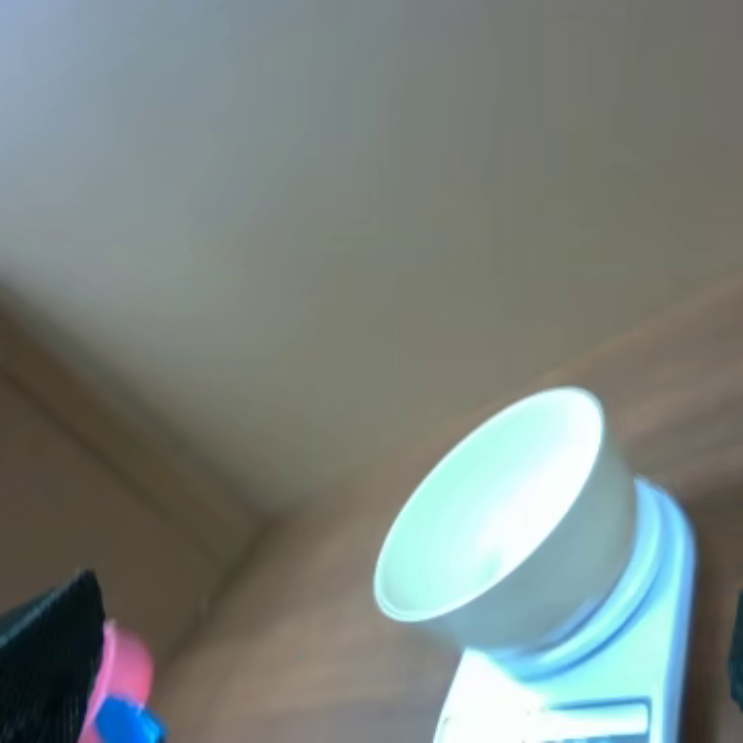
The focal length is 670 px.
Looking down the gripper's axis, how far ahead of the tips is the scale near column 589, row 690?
0.163 m.
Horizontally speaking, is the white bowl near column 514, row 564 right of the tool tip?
Yes.
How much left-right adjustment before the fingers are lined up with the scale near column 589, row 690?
0.078 m right.
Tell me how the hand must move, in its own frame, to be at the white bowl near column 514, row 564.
0.038 m right, 0.137 m down, 0.170 m forward.
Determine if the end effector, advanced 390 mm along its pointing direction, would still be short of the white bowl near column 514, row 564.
No.
